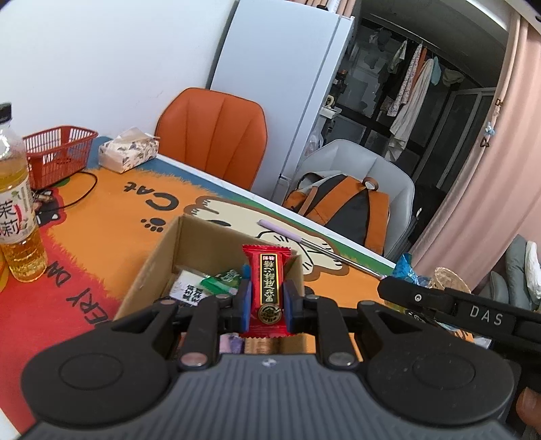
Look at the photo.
At what distance from the camera does the red basket at <56, 156> appear? (Unit: mm) Answer in JSON.
=> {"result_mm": 339}
Determine whether the red candy bar at <268, 293> or the open cardboard box at <159, 261> is closer to the camera. Answer in JSON.
=> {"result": "red candy bar"}
Looking at this photo, is the point at <155, 65> or the point at <376, 346> farther from where the picture was taken? Answer in JSON.
=> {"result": "point at <155, 65>"}
What's the distance to the point at <313, 274> from the camera position? (Unit: mm) Answer in JSON.
=> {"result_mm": 440}
In this photo, does the point at <197, 111> lie less than 600 mm from the point the shot was taken from? Answer in JSON.
=> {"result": false}
Is the point at <191, 261> more in the foreground than the point at <413, 43>? Answer in JSON.
=> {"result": true}
the depth at the point at <363, 222>? (Unit: mm) Answer in JSON.
=> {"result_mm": 783}
